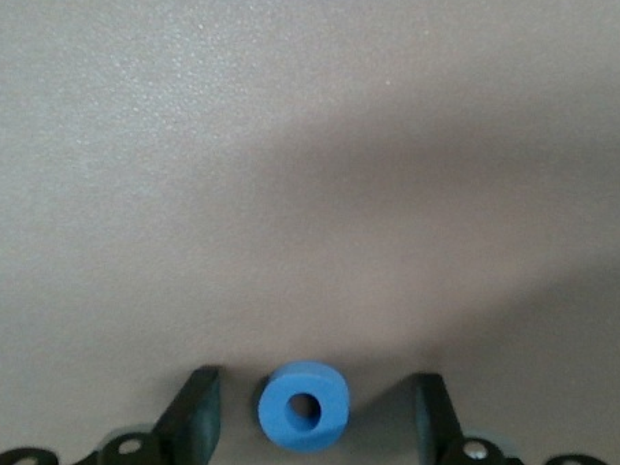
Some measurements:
The spot at (234,359) is at a depth of 6.2 inches.
Between the spot at (240,432) and the spot at (515,148), the lens is nearest to the spot at (515,148).
In camera coordinates, the spot at (7,346) has a depth of 6.6 inches.
